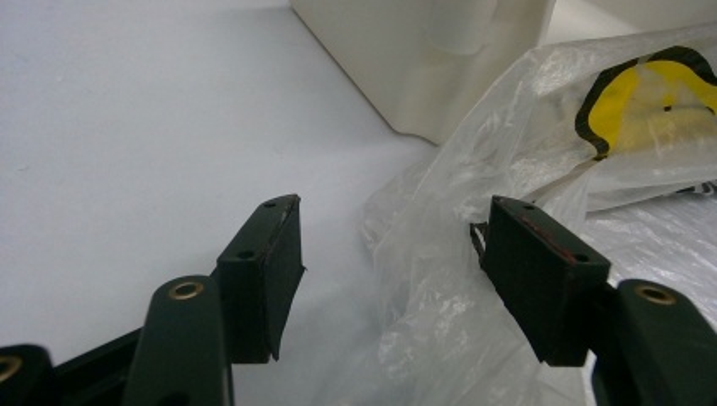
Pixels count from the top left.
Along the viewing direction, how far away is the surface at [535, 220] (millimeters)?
83 mm, roughly.

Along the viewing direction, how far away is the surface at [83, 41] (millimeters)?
188 mm, roughly.

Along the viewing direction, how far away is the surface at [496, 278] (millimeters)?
92 mm, roughly.

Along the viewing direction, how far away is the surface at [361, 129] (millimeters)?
176 mm, roughly.

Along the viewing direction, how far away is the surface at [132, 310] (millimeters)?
108 mm, roughly.

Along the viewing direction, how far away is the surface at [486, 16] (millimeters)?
113 mm, roughly.

